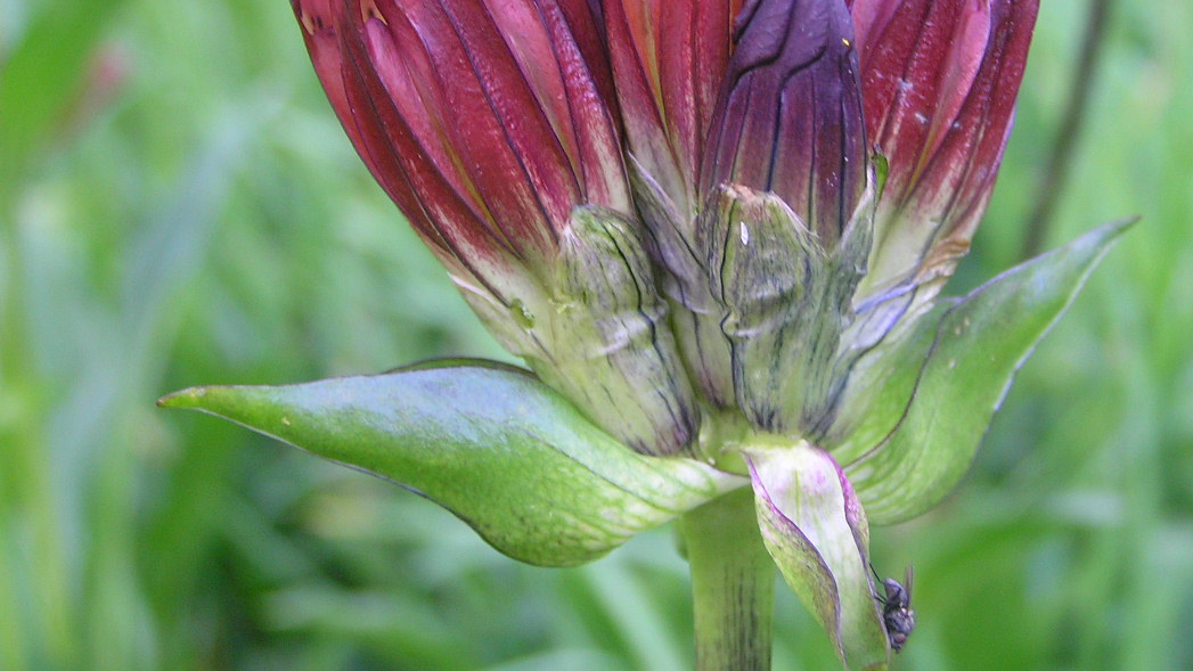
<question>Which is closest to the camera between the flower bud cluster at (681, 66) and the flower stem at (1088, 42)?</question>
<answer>the flower bud cluster</answer>
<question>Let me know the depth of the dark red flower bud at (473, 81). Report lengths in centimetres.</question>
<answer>13.4 centimetres.</answer>
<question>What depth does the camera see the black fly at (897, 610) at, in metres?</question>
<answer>0.131 metres from the camera.</answer>
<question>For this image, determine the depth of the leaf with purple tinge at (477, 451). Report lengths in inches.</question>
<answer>Close to 5.0 inches.</answer>
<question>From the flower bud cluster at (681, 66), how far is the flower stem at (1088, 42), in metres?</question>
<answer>Roughly 0.139 metres.</answer>
